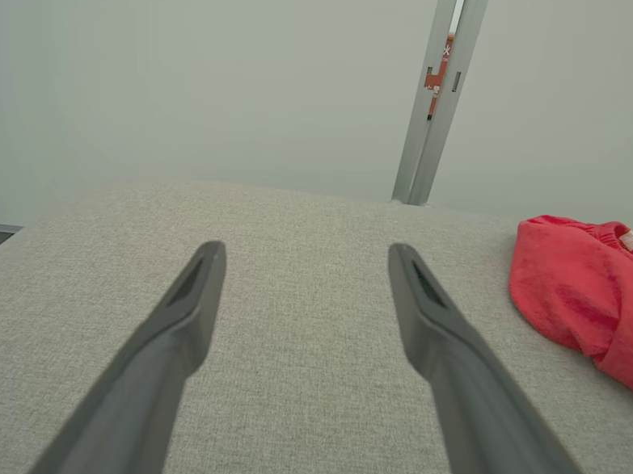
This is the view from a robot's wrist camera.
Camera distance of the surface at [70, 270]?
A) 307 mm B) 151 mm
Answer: A
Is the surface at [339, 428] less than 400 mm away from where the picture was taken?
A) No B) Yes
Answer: B
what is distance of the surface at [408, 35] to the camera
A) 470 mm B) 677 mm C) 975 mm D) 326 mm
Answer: B
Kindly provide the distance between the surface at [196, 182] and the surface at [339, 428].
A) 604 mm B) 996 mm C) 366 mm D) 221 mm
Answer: C
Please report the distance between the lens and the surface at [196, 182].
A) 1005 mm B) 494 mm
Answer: B
